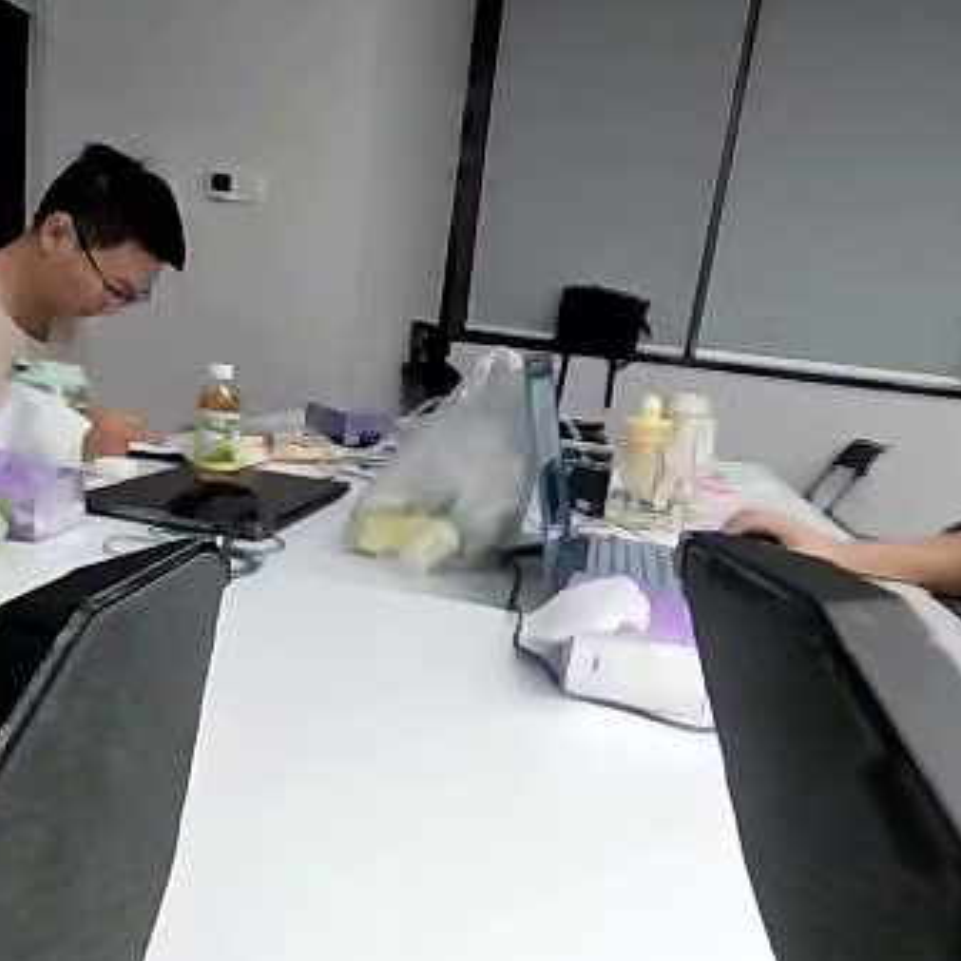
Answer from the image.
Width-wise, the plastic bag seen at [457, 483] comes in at fifteen centimetres.
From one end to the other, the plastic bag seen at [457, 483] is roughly twenty-two centimetres.
